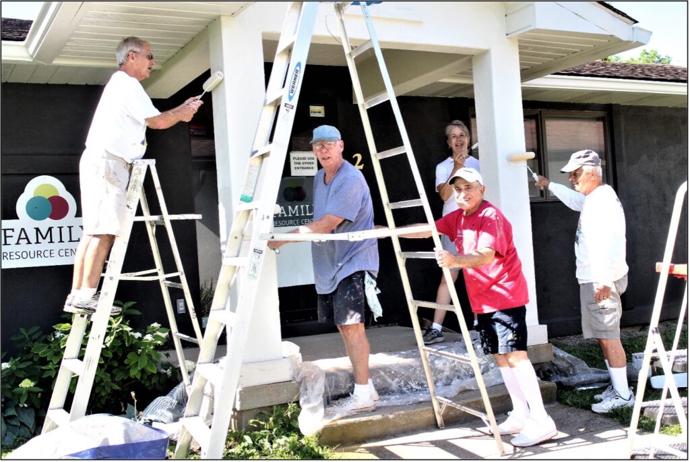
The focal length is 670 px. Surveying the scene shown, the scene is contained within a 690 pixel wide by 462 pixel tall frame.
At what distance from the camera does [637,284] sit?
348 inches

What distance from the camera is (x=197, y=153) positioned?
22.0 feet

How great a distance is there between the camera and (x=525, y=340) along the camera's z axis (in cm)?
422

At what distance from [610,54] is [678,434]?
3.48 metres

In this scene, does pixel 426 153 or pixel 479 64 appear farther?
pixel 426 153

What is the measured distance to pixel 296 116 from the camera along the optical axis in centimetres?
683

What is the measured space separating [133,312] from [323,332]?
2.19 metres

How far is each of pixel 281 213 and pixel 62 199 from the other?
2.03 m

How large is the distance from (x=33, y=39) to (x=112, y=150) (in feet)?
4.97

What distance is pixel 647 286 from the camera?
29.3ft

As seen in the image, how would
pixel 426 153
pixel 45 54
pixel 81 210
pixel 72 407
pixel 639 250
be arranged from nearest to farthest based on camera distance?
pixel 72 407
pixel 45 54
pixel 81 210
pixel 426 153
pixel 639 250

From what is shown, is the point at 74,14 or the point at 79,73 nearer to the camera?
the point at 74,14

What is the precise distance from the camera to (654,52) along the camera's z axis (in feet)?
135

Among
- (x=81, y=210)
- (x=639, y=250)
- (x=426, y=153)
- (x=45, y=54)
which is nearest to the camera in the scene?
(x=45, y=54)

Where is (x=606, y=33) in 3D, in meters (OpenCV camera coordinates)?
(2.21, -1.67, 5.64)

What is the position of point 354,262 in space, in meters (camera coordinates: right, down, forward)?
(0.06, 0.21, 4.35)

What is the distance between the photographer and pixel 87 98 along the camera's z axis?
241 inches

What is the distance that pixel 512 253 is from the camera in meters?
4.21

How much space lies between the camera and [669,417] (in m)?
4.50

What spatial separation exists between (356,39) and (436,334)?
2564 millimetres

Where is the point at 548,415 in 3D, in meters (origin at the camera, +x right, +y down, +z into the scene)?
(1.41, 1.28, 4.62)

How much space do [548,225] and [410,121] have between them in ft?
7.32

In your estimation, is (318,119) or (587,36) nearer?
(587,36)
